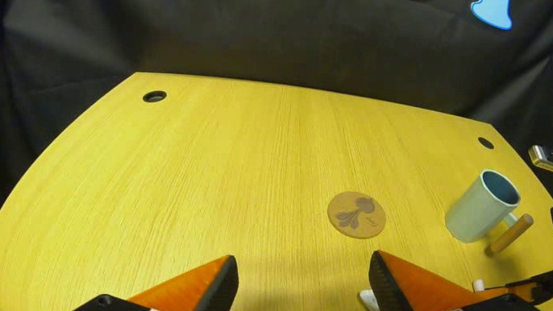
point (x=207, y=19) depth value: 19.5 in
distance camera to point (x=355, y=213): 12.5 in
Euclidean point (x=514, y=145)–point (x=207, y=19): 42.4 in
point (x=514, y=145)-point (x=150, y=117) closer to camera: point (x=150, y=117)
